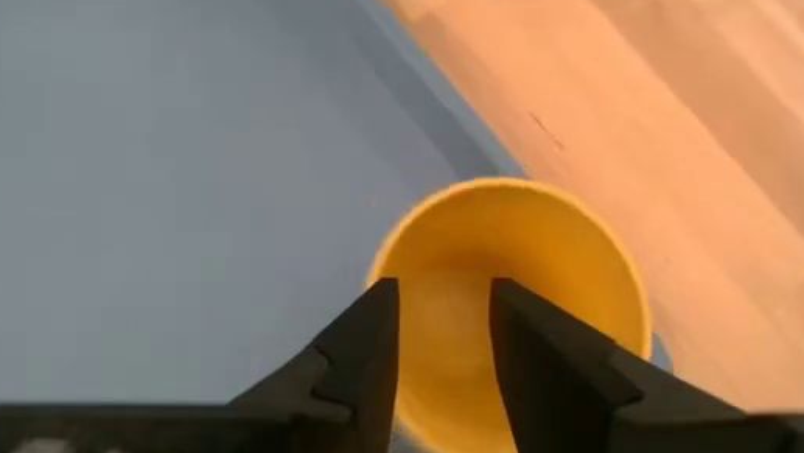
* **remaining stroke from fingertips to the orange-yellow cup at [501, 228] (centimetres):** 5.6
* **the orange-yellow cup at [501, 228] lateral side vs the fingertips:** right
